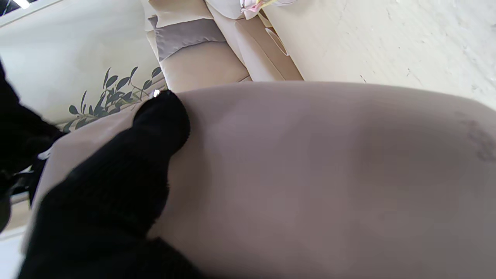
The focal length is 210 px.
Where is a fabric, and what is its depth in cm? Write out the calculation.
Position in the image: (181, 35)
Opposite edges: (156, 44), (216, 26)
Size in pixels = √((216 − 156)² + (44 − 26)²) = 63 px
Physical size ≈ 18.8 cm
Depth = focal length × physical size ÷ size in pixels = 210 × 18.8 ÷ 63 = 62.7 cm
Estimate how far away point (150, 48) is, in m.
0.63
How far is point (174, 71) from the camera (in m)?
0.57
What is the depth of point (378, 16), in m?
0.23
